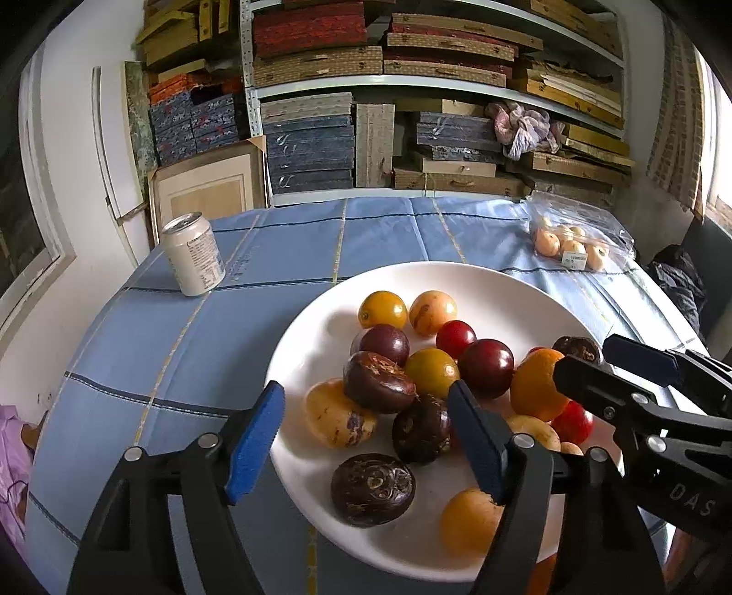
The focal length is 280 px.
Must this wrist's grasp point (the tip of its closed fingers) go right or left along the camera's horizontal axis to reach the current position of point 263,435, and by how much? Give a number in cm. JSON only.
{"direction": "left", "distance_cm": 3.6}

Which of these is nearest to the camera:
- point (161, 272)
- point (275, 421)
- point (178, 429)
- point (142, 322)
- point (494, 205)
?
point (275, 421)

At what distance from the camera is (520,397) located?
14.2 cm

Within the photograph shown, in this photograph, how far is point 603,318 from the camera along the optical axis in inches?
9.58

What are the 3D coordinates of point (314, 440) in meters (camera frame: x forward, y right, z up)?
(0.155, -0.032, -0.077)

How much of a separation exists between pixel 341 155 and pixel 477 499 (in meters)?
1.255

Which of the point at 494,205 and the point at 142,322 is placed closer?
the point at 142,322

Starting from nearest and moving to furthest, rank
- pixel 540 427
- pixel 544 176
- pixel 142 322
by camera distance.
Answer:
pixel 540 427, pixel 142 322, pixel 544 176

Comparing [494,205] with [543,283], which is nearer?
[543,283]

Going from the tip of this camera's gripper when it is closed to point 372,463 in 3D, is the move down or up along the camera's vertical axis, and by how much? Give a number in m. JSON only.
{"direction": "down", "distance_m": 0.042}

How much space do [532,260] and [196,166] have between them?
1312mm

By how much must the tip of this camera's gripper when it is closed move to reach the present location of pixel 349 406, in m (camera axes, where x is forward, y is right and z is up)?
(0.009, -0.009, -0.014)

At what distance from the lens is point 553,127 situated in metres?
0.867

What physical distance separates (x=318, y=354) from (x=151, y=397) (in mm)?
163

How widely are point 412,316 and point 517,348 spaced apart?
96mm

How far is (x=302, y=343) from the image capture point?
7.91 inches

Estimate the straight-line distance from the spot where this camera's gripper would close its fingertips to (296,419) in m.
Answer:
0.061

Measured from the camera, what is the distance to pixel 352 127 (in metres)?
1.005

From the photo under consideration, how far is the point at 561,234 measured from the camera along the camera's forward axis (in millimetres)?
337

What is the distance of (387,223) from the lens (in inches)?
16.26

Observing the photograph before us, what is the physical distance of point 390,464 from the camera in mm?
128

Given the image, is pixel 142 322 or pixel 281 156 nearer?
pixel 142 322

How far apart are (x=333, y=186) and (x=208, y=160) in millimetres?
596

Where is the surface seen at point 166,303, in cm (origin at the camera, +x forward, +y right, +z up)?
(28.4, -24.9, 1.0)

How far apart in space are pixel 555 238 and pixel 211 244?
45.5 cm

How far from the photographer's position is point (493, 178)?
1094mm

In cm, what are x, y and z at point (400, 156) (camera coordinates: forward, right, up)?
(120.9, 16.1, 74.7)
